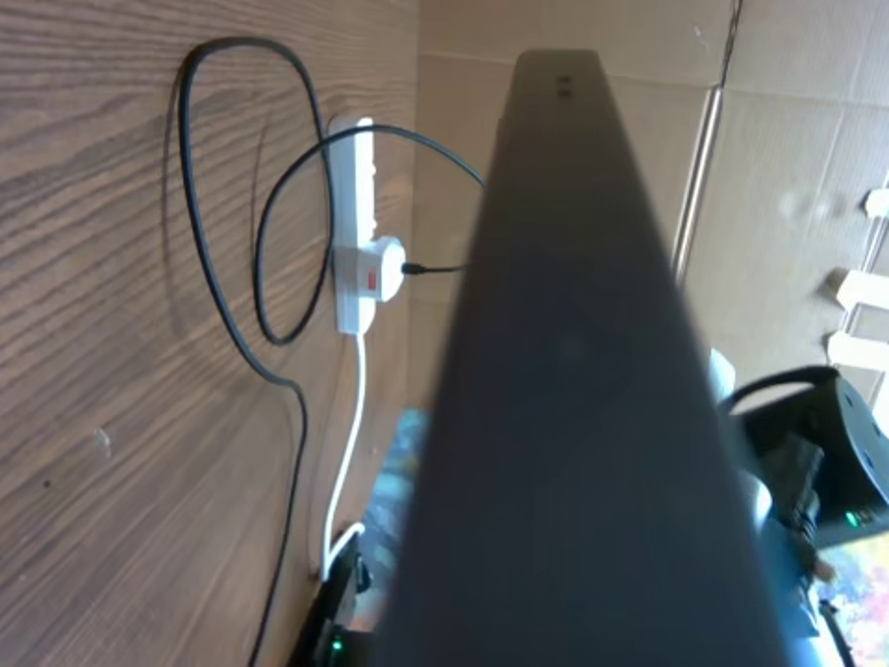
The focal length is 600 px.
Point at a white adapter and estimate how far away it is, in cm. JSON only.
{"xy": [367, 260], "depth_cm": 55.9}
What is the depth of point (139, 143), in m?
0.258
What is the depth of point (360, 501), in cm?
76.4
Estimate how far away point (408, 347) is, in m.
1.030
